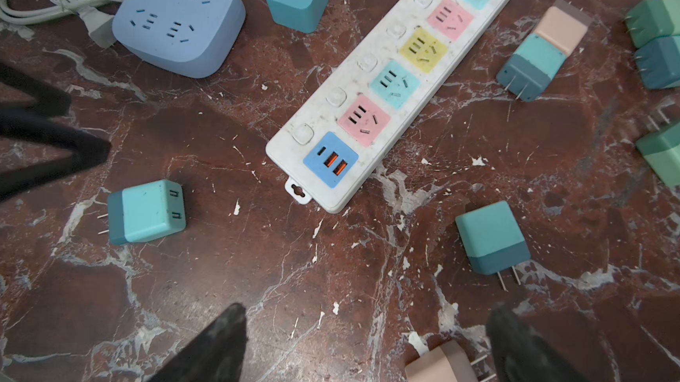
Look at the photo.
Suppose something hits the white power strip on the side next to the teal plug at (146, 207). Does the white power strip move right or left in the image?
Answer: Right
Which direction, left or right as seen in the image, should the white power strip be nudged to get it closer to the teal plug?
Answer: Left
